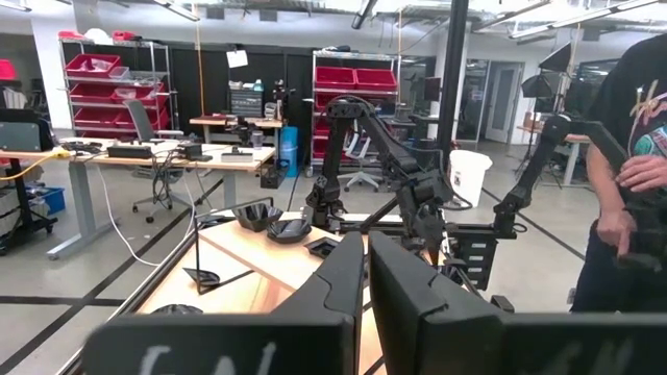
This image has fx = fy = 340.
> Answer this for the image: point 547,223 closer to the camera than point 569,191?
yes
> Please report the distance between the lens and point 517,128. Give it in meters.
roughly 5.10 metres
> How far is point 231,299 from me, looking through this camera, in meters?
roughly 0.72 metres
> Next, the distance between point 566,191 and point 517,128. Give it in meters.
roughly 1.15 metres
